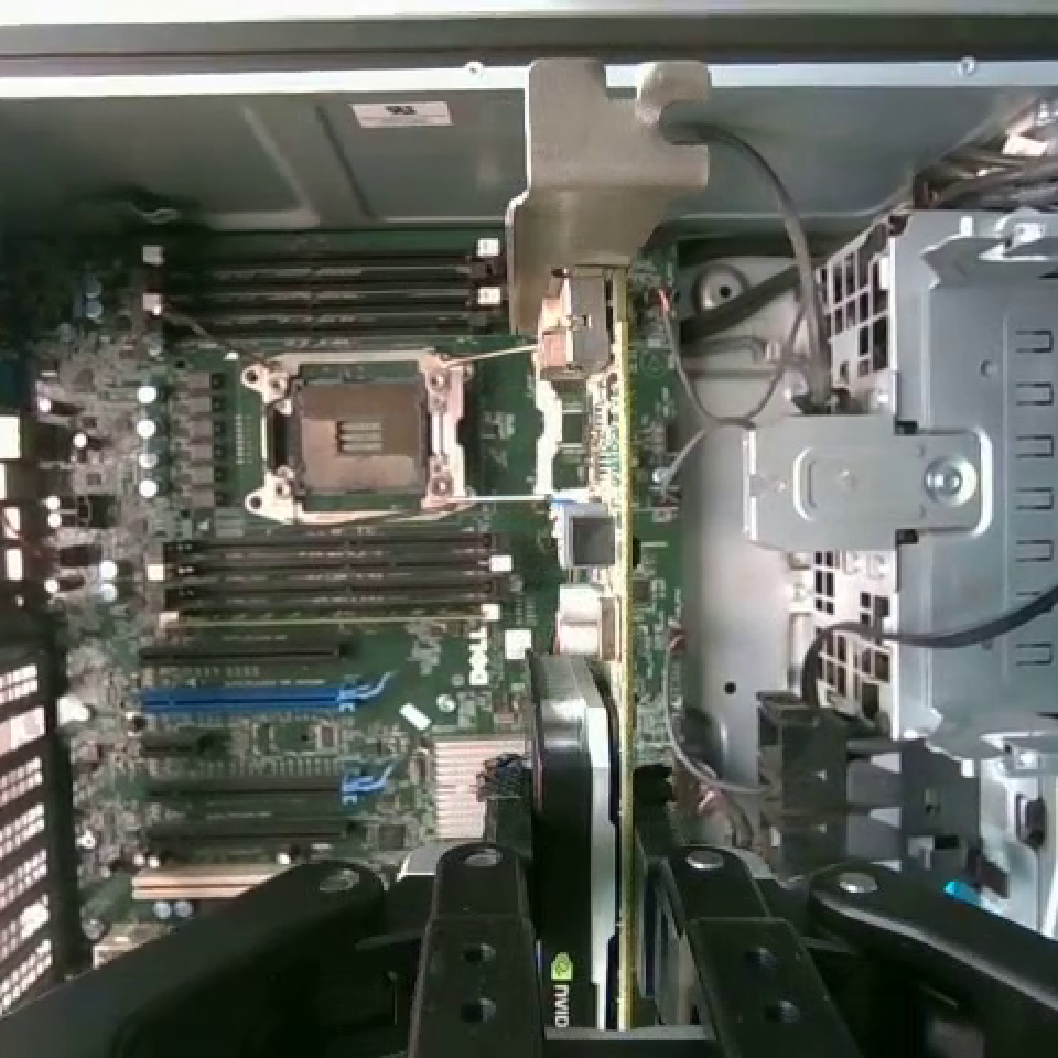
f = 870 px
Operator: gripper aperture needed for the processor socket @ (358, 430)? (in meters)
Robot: 0.086m.
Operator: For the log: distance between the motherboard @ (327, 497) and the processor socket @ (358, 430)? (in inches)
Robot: 1.3in.
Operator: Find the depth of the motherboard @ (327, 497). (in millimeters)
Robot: 388mm.
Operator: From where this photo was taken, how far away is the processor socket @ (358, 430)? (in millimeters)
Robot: 386mm.
